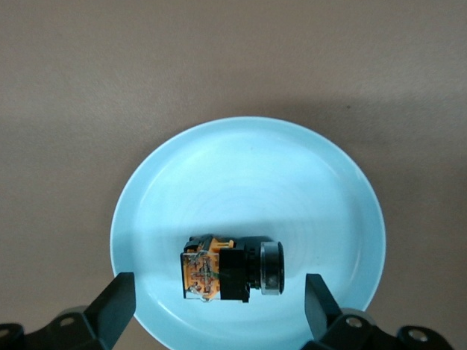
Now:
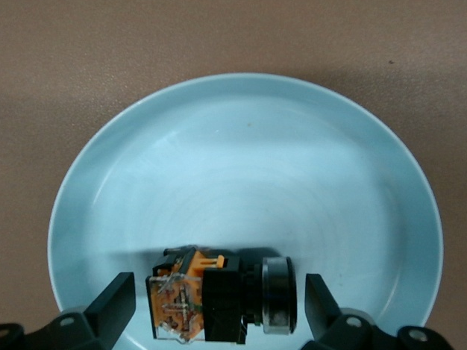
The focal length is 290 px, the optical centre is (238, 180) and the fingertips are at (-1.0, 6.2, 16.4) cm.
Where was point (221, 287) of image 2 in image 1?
[232, 261]
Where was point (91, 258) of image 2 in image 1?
[137, 239]
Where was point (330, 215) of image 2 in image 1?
[309, 212]
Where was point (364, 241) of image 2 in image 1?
[333, 232]
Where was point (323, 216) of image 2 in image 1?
[304, 214]
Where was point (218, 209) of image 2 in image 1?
[229, 207]
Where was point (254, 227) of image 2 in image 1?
[254, 220]
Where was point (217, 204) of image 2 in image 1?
[228, 203]
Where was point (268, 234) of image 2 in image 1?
[265, 225]
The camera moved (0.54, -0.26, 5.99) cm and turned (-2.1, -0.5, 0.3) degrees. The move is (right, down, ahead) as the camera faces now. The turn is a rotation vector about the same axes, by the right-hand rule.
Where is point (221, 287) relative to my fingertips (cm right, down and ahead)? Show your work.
In image 1: (232, 261)
Lens distortion: small
Without the rotation = (232, 261) rotated by (2.1, 0.5, -0.3) degrees = (235, 250)
Disparity in y = 250 - 287 = -37 px
Pixels from centre = 250 - 180 = 70 px
Depth = (focal length × move down - pixels from centre × move ahead) / disparity = (290 × (-0.26) - 70 × 5.99) / (-37) = (-75.4 - 419.3) / (-37) = -494.7 / (-37) = 13.4 cm
Right of the camera = (x - centre x) × depth / focal length = (221 - 238) × 13.4 / 290 = -0.8 cm
Down from the camera = (y - centre y) × depth / focal length = (287 - 180) × 13.4 / 290 = 4.9 cm
Offset = (right, down, depth) - fingertips = (-0.8, 4.9, 13.4) - (-1.0, 6.2, 16.4) = (0.2, -1.3, -3.0) cm
If I closed now, would that point be between the fingertips? maybe
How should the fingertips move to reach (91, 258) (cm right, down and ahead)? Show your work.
In image 1: (137, 239)
Lens distortion: small
Without the rotation = (137, 239) rotated by (2.1, 0.5, -0.3) degrees = (141, 228)
Disparity in x = 141 - 91 = 50 px
Pixels from centre = 141 - 238 = -97 px
Depth = (focal length × move right - pixels from centre × move ahead) / disparity = (290 × 0.54 - (-97) × 5.99) / 50 = (156.6 - (-581.03)) / 50 = 737.63 / 50 = 14.8 cm
Right of the camera = (x - centre x) × depth / focal length = (91 - 238) × 14.8 / 290 = -7.5 cm
Down from the camera = (y - centre y) × depth / focal length = (258 - 180) × 14.8 / 290 = 4.0 cm
Offset = (right, down, depth) - fingertips = (-7.5, 4.0, 14.8) - (-1.0, 6.2, 16.4) = (-6.5, -2.2, -1.6) cm
If I closed now, would that point be between the fingertips? no
